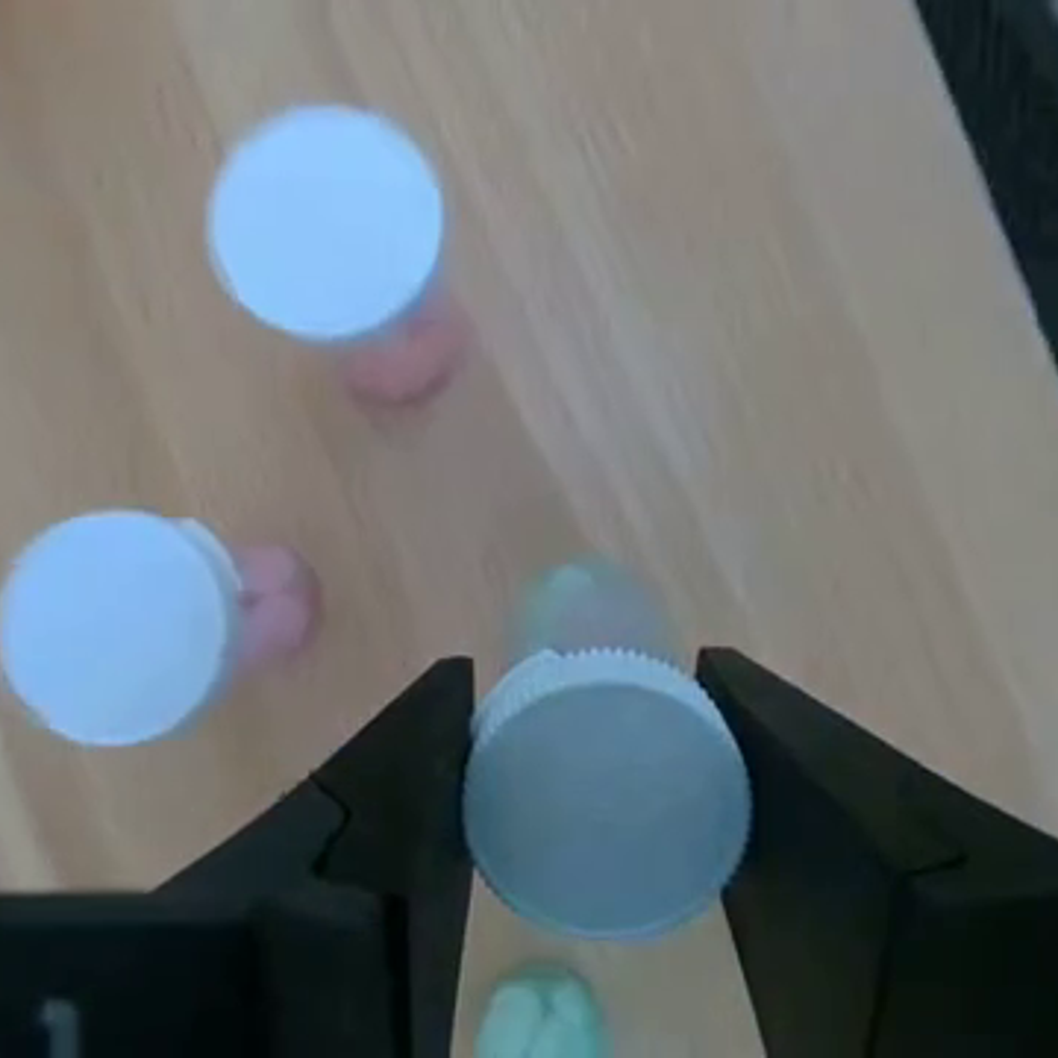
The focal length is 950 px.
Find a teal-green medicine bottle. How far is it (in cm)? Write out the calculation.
Location: (603, 792)
Edges: (464, 832), (707, 699)
Apparent size = √((707 − 464)² + (832 − 699)²) = 277 px
Real size ≈ 2.5 cm
Distance = focal length × real size ÷ apparent size = 950 × 2.5 ÷ 277 = 8.6 cm
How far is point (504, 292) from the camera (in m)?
0.164
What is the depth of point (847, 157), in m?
0.163
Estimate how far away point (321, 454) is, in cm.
16.5
